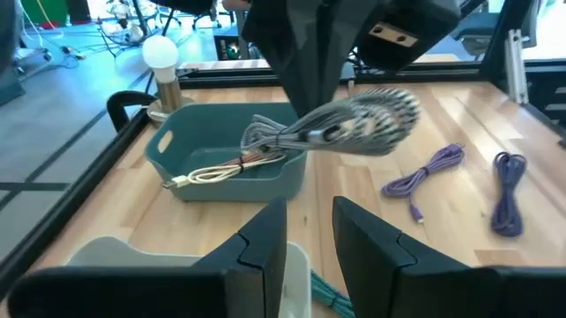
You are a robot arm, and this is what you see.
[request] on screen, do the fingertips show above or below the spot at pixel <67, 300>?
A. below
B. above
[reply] B
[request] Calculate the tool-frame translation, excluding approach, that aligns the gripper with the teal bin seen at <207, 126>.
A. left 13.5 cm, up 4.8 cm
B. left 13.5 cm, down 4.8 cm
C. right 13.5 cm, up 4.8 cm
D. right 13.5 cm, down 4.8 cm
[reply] B
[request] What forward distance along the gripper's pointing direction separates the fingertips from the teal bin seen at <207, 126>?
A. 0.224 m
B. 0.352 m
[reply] B
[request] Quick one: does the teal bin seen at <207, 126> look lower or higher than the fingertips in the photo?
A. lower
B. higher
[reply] B
